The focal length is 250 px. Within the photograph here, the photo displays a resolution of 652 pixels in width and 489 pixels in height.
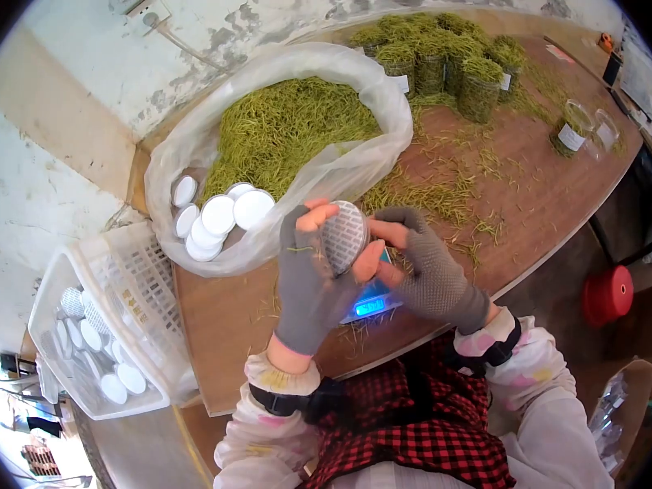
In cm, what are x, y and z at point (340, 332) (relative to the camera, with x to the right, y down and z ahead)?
(2.3, 13.6, 37.4)

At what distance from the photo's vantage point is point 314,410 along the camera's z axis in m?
0.262

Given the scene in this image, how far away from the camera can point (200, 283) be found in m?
0.480

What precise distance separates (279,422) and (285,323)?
0.130 meters

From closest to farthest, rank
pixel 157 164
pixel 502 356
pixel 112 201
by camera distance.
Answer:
pixel 502 356 < pixel 112 201 < pixel 157 164

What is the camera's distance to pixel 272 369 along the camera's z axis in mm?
243

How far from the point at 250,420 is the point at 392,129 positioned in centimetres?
49.9

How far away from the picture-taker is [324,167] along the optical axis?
0.395 meters

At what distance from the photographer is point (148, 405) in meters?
0.342

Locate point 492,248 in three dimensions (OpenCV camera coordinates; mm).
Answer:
(283, 5, 359)

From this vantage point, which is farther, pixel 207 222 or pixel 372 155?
pixel 207 222

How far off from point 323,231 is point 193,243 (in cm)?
34.0

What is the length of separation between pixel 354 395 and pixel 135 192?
0.665m

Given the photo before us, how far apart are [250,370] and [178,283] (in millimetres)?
361

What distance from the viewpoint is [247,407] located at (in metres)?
0.242

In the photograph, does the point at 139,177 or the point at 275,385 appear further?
the point at 139,177

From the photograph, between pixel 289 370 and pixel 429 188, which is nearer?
pixel 289 370

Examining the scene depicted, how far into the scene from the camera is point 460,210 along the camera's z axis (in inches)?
15.42

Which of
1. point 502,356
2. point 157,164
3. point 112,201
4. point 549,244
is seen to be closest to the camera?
point 502,356

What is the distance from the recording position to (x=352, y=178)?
0.434 metres

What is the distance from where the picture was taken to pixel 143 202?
49.3 cm

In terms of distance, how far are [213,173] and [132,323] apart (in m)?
0.387

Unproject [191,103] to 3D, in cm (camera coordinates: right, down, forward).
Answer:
(-38.0, -40.6, 55.8)
